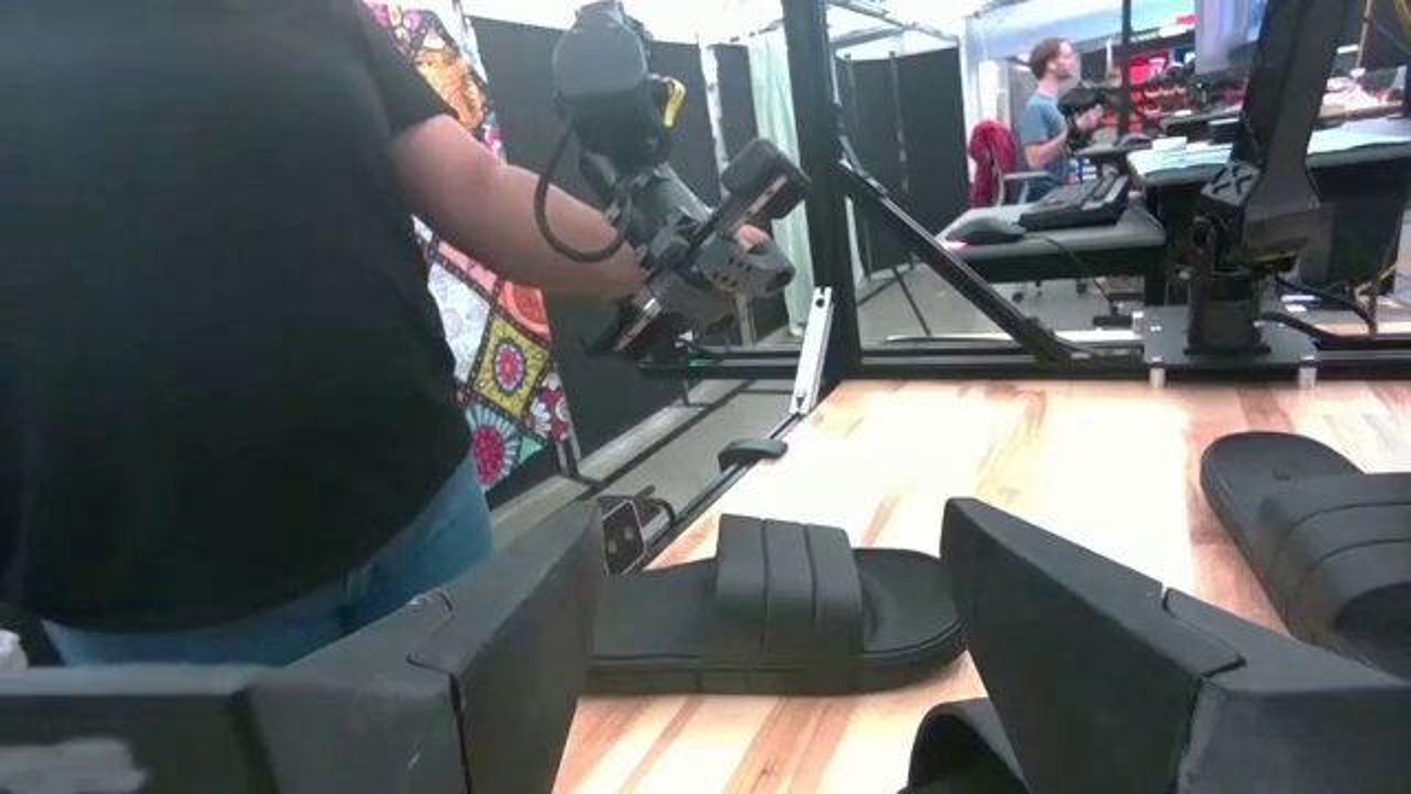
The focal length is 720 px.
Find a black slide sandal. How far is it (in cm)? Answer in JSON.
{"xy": [805, 616], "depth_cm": 35.8}
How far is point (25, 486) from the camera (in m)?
0.398
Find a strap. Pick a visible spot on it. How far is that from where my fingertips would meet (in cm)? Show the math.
Where the fingertips would meet: pixel (778, 522), depth: about 10.9 cm
Strap: pixel (785, 565), depth: about 38.9 cm
Forward = object depth - fingertip depth = 38.9 - 10.9 = 28.0 cm
Right of the fingertips: about 3.1 cm
Down from the fingertips: about 7.1 cm
Total distance = sqrt(forward^2 + right^2 + down^2) = sqrt(28.0^2 + 3.1^2 + 7.1^2) = 29.1 cm
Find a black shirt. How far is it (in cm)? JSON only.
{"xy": [232, 422], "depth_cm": 43.9}
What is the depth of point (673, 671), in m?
0.372
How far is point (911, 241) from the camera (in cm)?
74.6
